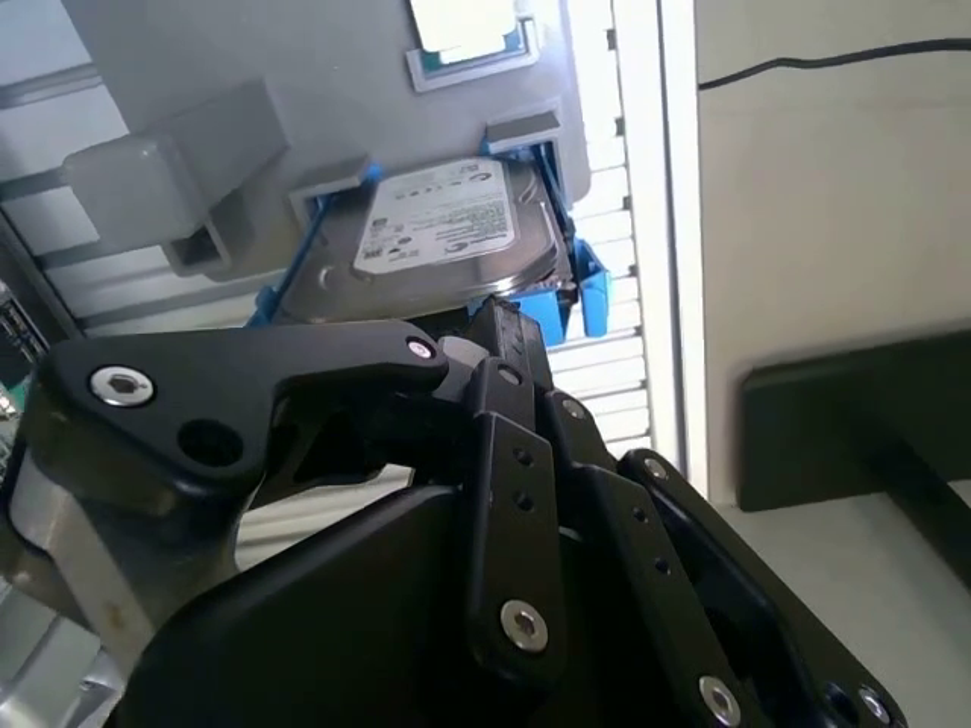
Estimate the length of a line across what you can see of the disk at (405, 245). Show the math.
Actual span ≈ 9.5 cm
Opposite edges: (297, 270), (553, 212)
Apparent span = √((553 - 297)² + (270 - 212)²) = 262 px
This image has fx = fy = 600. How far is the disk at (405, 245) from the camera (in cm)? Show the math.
Depth = focal length × actual span / apparent span = 600 × 9.5 / 262 = 21.8 cm
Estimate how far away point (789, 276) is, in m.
1.190
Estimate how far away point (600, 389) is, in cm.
39.6
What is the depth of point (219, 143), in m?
0.217
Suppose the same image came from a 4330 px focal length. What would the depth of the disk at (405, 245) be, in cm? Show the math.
Depth = focal length × actual span / apparent span = 4330 × 9.5 / 262 = 157.0 cm
